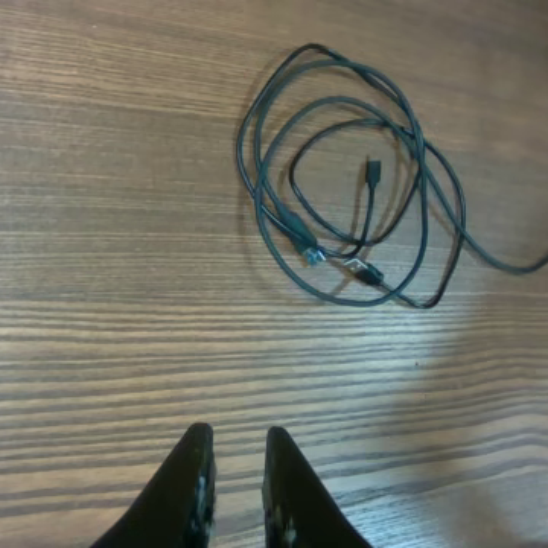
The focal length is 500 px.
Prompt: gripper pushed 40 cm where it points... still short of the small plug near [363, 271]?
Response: No.

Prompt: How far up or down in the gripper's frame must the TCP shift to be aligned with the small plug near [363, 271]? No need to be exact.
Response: Down 8 cm.

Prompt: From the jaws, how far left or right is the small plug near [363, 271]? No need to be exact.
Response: Right 9 cm.

